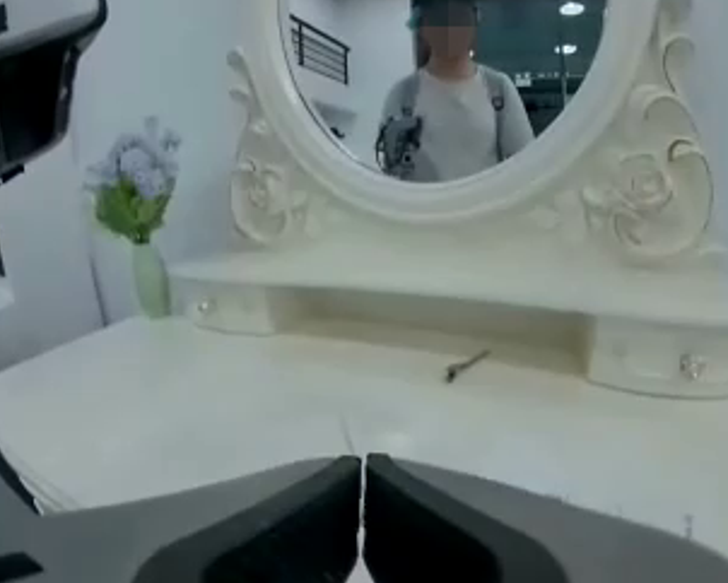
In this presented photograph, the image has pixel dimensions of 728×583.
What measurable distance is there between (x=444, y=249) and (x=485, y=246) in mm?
52

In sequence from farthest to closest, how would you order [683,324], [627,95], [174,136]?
[174,136] → [627,95] → [683,324]

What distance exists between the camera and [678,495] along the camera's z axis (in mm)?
175

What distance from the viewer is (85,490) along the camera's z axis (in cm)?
22.2

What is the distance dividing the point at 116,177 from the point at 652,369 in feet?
2.238

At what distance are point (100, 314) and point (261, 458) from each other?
101.4cm

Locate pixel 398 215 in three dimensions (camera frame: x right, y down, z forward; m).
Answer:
(0.045, -0.098, 0.459)

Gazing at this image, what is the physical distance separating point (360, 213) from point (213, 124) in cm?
33.1

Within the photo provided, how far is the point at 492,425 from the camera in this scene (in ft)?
0.935

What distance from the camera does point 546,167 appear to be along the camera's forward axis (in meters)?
0.369

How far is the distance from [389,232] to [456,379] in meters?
0.216

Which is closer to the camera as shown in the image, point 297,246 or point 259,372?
point 259,372

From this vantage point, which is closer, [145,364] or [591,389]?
[591,389]

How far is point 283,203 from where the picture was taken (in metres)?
0.534

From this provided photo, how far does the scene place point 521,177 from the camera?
0.384 meters

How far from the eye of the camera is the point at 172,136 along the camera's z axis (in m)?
0.509

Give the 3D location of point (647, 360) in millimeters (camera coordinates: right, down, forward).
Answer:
(256, 64, 277)

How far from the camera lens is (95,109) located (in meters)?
0.736

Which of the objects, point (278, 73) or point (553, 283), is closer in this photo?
point (553, 283)

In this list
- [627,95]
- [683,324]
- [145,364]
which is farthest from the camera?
[145,364]

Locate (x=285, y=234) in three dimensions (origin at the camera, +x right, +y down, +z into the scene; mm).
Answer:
(-122, -88, 555)

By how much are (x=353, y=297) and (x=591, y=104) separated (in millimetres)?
387

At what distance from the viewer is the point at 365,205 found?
47.6 centimetres
